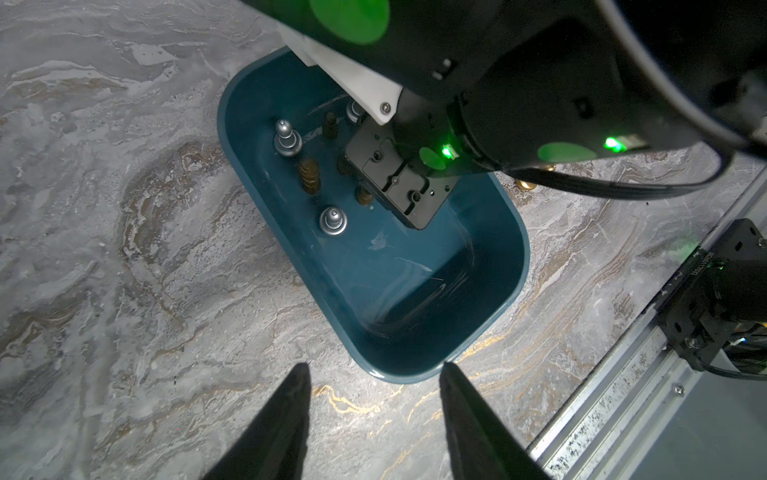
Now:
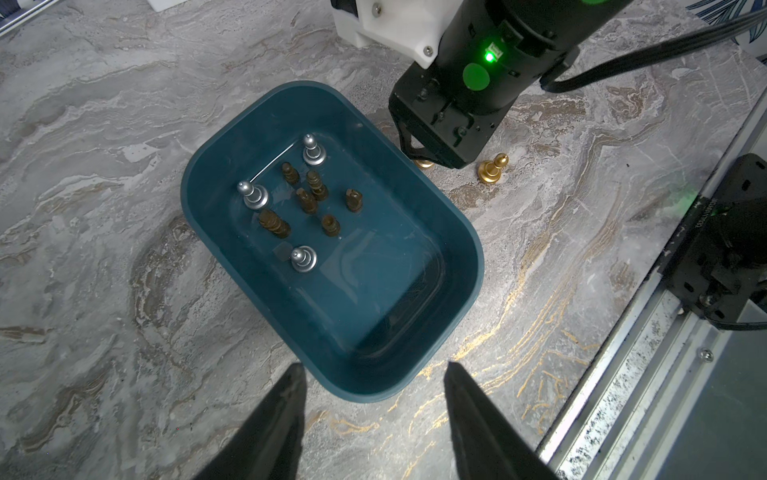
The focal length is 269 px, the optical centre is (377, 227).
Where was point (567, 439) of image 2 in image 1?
[552, 447]
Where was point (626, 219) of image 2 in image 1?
[637, 254]
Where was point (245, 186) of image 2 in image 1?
[284, 126]
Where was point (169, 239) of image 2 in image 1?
[176, 165]
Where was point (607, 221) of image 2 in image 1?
[620, 251]
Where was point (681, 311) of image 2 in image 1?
[665, 347]
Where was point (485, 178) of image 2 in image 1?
[523, 183]
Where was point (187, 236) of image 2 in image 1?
[198, 168]
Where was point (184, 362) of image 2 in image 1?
[176, 308]
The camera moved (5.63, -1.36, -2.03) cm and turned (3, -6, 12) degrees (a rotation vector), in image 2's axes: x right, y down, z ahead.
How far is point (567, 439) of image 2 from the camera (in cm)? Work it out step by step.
Match in image 1: (552, 447)
Lens distortion: small, but non-square pixels can throw off triangulation
Estimated depth ≈ 24.6 cm
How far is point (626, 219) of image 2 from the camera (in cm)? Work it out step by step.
Match in image 1: (637, 254)
Lens distortion: small
Without the rotation = (637, 254) rotated by (-3, 6, -12) degrees = (700, 208)
Parallax in x = 700 - 626 = 74 px
Pixels from centre = 700 - 377 = 323 px
Depth = (focal length · move right - pixels from centre · move ahead) / parallax = (269 · 5.63 - 323 · (-2.03)) / 74 = (1514.47 - (-655.69)) / 74 = 2170.16 / 74 = 29.3 cm
